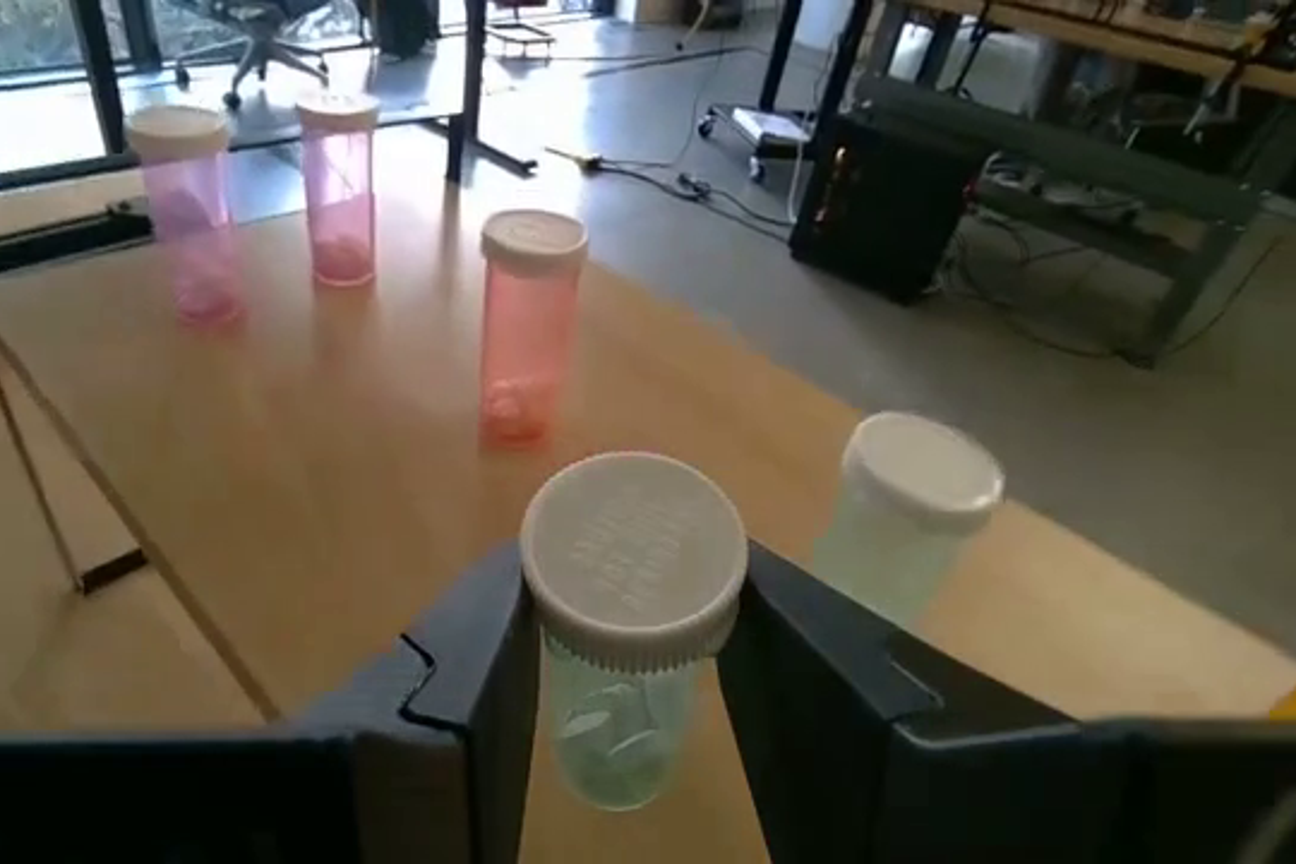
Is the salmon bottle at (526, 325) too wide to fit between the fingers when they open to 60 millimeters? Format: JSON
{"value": false}

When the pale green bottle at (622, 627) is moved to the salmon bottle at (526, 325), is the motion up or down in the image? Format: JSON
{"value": "up"}

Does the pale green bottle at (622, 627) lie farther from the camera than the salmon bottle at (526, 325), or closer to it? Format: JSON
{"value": "closer"}

